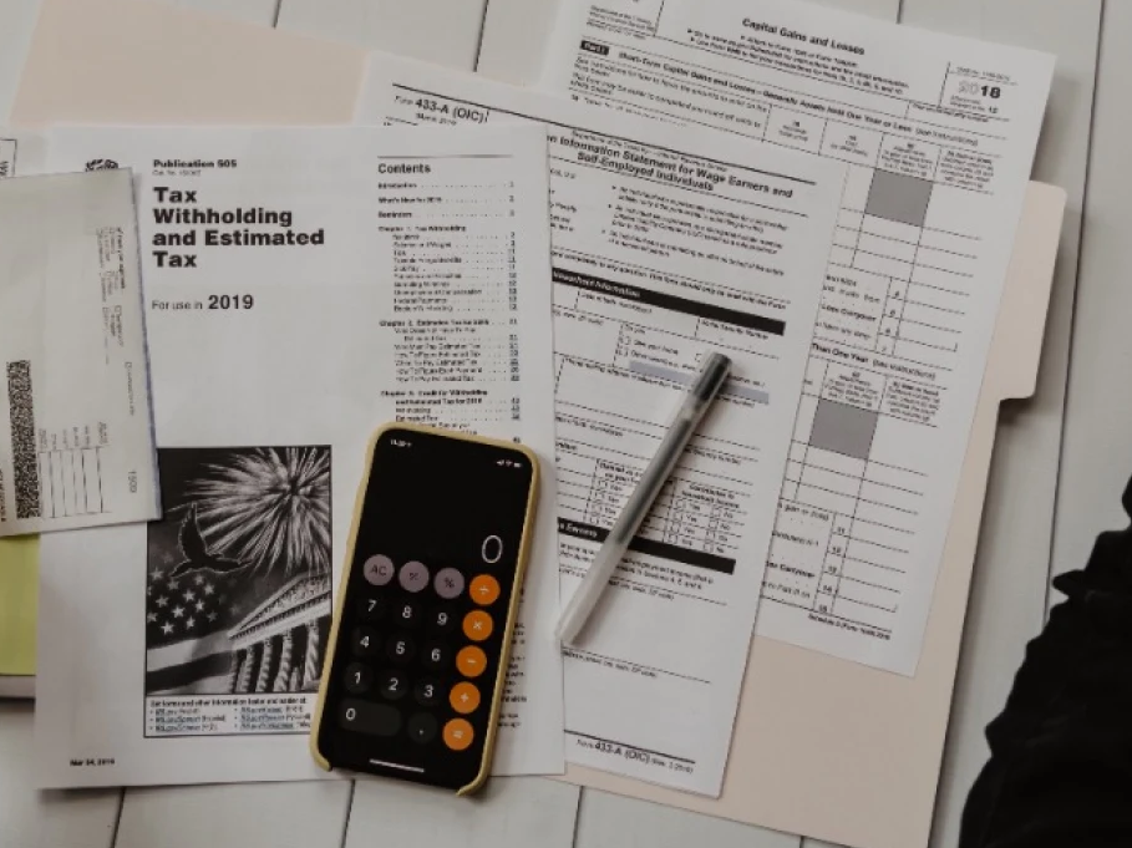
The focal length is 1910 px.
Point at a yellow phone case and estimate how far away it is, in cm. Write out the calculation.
Position in the image: (513, 598)
Edges: (394, 778), (463, 435)
Span in the image = √((463 − 394)² + (778 − 435)²) = 350 px
Physical span ≈ 14.4 cm
Distance from the camera = focal length × physical span / span in the image = 1910 × 14.4 / 350 = 78.6 cm
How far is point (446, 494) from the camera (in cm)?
79.3
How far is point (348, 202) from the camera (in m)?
0.81
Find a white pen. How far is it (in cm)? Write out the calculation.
Position in the image: (644, 492)
Edges: (559, 641), (722, 355)
Span in the image = √((722 − 559)² + (641 − 355)²) = 329 px
Physical span ≈ 13.7 cm
Distance from the camera = focal length × physical span / span in the image = 1910 × 13.7 / 329 = 79.5 cm
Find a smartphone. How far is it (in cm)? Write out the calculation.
Position in the image: (425, 608)
Edges: (396, 777), (461, 432)
Span in the image = √((461 − 396)² + (777 − 432)²) = 351 px
Physical span ≈ 14.5 cm
Distance from the camera = focal length × physical span / span in the image = 1910 × 14.5 / 351 = 78.9 cm
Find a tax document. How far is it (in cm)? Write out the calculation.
Position in the image: (633, 370)
Edges: (633, 118), (696, 791)
Span in the image = √((696 − 633)² + (791 − 118)²) = 676 px
Physical span ≈ 28.6 cm
Distance from the camera = focal length × physical span / span in the image = 1910 × 28.6 / 676 = 80.8 cm
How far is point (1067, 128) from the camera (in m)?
0.83
